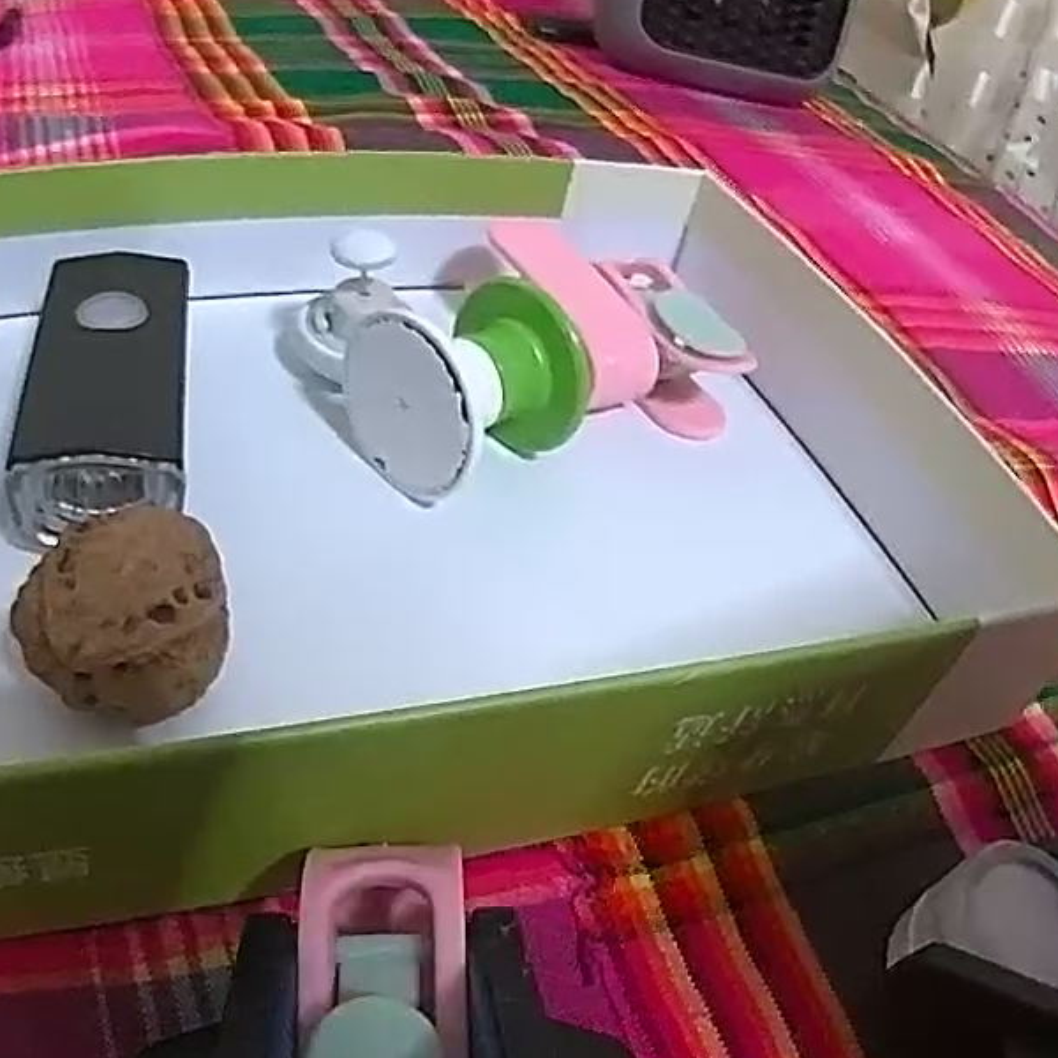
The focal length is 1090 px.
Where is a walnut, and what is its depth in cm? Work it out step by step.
Pixel: (117, 609)
Edge pixels: (25, 660), (223, 581)
Apparent size = sqrt((223 - 25)**2 + (660 - 581)**2) = 213 px
True size ~ 2.8 cm
Depth = focal length * true size / apparent size = 1090 * 2.8 / 213 = 14.3 cm
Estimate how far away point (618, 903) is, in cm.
14.4
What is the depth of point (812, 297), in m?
0.209
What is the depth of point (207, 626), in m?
0.141
